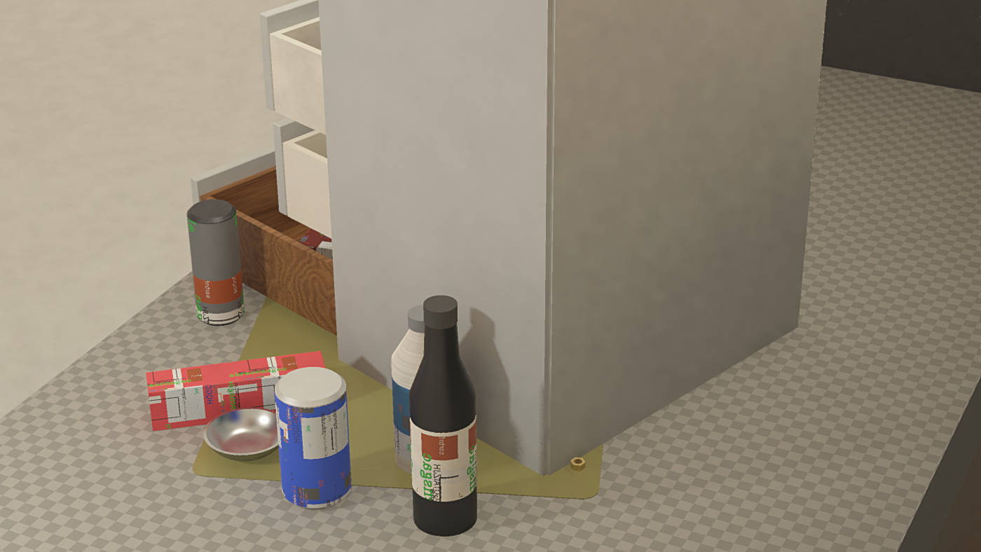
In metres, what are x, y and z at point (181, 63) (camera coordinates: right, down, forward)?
(-0.730, -0.503, 4.327)

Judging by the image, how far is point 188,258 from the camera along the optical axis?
348.8 cm

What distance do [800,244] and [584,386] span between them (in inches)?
13.37

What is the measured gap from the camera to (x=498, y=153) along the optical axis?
1.646m

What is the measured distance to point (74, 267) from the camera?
136.13 inches

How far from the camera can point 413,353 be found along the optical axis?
1.715 meters

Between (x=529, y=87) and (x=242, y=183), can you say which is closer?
(x=529, y=87)

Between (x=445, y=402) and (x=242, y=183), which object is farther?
(x=242, y=183)

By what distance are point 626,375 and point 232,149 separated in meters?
2.246

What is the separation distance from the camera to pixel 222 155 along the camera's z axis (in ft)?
12.738

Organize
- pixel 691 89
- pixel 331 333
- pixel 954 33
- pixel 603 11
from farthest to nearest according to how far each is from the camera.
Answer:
pixel 954 33 → pixel 331 333 → pixel 691 89 → pixel 603 11

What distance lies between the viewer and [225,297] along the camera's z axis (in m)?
2.001

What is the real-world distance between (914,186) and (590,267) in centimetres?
76.2

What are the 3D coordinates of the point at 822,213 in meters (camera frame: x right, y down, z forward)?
(0.408, -0.077, 2.247)

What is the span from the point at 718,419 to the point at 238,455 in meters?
0.483

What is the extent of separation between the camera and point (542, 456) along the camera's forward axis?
175.8 centimetres

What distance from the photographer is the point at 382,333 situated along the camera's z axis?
6.170 feet

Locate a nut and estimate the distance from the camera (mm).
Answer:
(577, 464), 1773 mm
